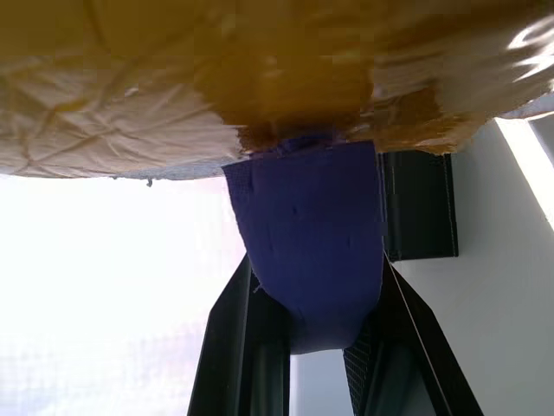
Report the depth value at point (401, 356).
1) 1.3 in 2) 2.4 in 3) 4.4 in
2)
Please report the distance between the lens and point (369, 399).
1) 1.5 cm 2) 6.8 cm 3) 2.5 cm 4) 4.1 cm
2)
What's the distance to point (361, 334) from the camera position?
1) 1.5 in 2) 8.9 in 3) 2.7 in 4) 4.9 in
3)
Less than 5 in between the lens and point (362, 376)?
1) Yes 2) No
1)
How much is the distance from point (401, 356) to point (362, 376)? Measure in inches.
0.5 in
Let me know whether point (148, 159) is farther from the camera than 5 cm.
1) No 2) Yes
2)
